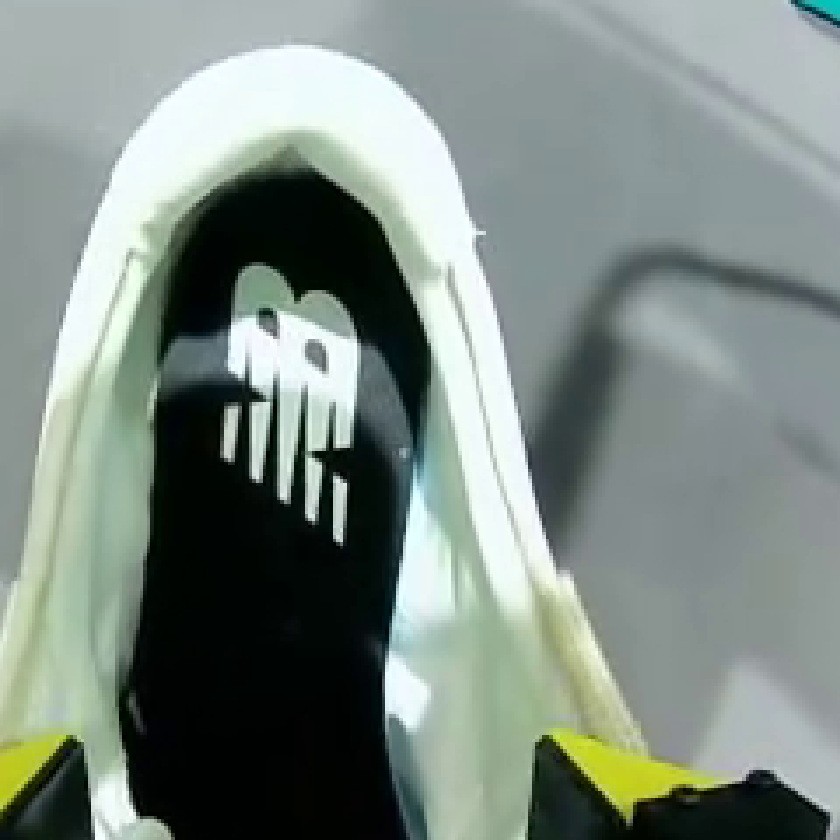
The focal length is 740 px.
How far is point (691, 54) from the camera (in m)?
0.216
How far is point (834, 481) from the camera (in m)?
0.229
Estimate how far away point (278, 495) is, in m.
0.161
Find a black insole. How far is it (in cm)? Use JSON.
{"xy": [278, 516], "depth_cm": 16.1}
